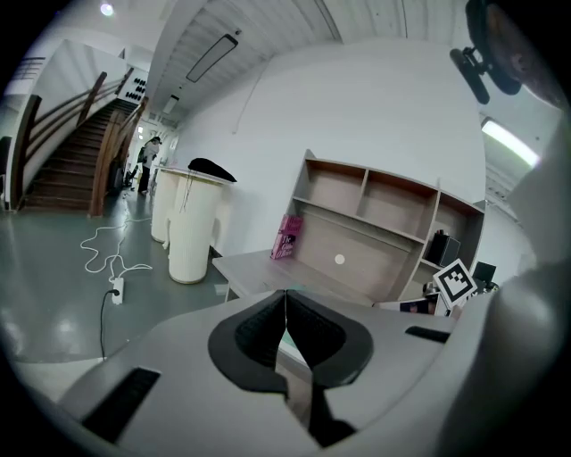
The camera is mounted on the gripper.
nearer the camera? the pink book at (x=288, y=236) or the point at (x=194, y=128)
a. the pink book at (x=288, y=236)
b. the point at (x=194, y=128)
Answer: a. the pink book at (x=288, y=236)
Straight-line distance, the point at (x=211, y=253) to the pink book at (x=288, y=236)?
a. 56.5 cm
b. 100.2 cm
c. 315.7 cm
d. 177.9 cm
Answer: b. 100.2 cm
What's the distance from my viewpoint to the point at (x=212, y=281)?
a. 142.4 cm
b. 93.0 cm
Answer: b. 93.0 cm
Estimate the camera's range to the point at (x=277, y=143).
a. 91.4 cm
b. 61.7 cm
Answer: a. 91.4 cm
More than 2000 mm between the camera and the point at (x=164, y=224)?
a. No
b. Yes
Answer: a. No
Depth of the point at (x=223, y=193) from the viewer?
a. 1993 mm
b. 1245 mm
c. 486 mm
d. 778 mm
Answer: b. 1245 mm
